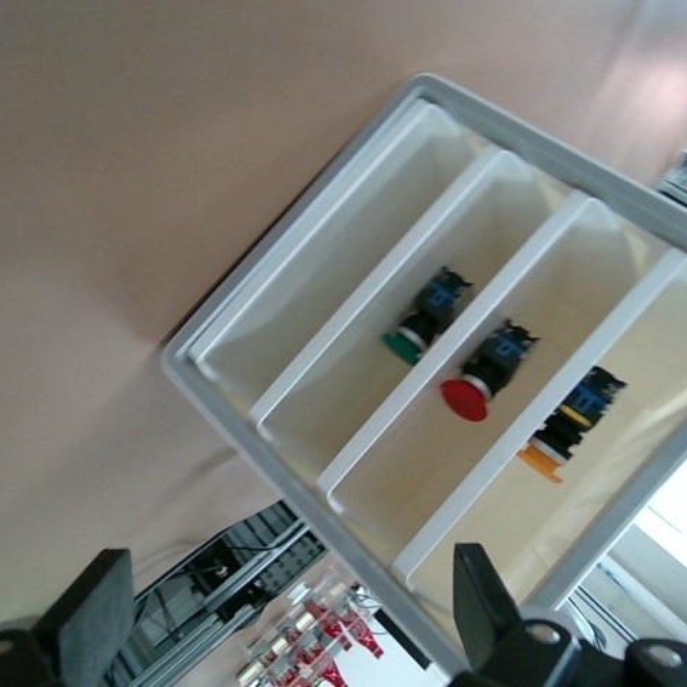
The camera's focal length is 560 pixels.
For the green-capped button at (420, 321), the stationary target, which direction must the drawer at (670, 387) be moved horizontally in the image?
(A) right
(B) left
B
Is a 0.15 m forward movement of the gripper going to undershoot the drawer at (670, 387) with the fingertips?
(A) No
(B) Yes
B
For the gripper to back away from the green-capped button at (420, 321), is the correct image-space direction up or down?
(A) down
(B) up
A
